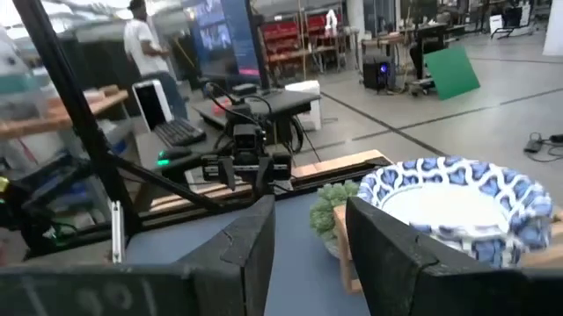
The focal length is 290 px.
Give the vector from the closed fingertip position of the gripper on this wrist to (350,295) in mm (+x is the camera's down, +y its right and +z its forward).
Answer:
(222, 111, 392)

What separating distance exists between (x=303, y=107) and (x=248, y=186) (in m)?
0.770

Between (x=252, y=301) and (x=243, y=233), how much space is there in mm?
16

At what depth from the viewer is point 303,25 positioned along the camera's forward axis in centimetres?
497.4

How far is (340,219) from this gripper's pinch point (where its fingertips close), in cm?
35.0

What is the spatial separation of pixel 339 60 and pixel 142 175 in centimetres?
526.1

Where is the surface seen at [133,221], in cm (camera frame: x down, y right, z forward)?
(16.4, -39.0, 74.6)

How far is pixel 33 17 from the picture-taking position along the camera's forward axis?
53.4 cm

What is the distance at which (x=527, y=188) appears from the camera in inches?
11.97

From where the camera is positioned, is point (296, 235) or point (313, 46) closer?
point (296, 235)

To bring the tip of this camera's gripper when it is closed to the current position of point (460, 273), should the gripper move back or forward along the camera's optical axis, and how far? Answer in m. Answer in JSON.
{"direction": "back", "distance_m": 0.062}

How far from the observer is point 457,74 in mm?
3836

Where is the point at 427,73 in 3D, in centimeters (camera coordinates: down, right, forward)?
(-119.0, 202.0, 390.6)

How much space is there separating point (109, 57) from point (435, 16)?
4.525 meters

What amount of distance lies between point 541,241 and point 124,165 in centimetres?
76.2

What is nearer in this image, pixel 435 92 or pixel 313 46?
pixel 435 92

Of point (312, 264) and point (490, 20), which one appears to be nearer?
point (312, 264)

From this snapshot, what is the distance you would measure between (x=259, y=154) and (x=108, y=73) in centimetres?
348.7

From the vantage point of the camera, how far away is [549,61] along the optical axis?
14.206ft

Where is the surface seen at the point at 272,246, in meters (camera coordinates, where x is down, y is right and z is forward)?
(0.029, -0.003, 0.096)

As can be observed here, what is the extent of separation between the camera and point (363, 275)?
0.285ft

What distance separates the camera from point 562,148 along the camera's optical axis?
227.2cm

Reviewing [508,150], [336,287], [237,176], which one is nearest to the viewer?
[336,287]

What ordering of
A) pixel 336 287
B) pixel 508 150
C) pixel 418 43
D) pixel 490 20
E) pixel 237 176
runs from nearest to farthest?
1. pixel 336 287
2. pixel 237 176
3. pixel 508 150
4. pixel 418 43
5. pixel 490 20

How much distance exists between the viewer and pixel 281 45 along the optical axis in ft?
16.374

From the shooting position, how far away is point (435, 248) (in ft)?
0.212

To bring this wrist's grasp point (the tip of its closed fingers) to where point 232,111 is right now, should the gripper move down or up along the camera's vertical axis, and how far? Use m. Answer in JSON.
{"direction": "up", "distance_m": 0.125}
